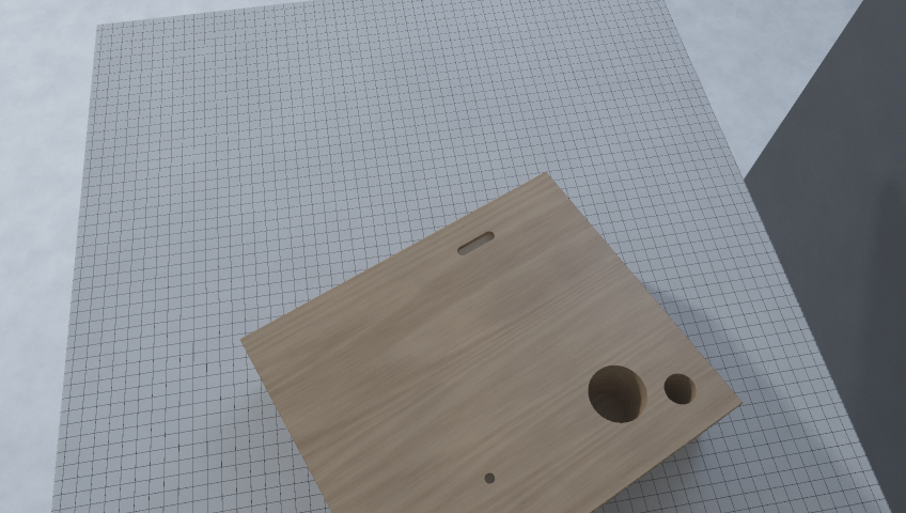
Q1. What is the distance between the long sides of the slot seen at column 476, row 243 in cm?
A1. 0.6

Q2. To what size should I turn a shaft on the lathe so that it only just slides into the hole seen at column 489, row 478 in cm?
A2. 0.5

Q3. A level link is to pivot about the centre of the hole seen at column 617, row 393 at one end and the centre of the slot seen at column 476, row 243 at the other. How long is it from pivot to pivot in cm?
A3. 12.1

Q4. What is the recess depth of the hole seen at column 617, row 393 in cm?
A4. 5.1

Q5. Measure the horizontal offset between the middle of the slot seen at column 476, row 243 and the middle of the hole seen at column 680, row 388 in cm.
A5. 14.4

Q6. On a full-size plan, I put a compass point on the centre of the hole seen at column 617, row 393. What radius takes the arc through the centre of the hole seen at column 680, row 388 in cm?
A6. 3.5

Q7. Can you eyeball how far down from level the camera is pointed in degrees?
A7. 62

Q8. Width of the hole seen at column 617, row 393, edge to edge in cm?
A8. 3.3

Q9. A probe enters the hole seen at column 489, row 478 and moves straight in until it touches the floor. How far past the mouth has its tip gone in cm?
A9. 0.5

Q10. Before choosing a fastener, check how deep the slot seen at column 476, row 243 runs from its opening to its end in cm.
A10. 0.4

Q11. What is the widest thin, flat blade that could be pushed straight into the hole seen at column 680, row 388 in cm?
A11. 1.8

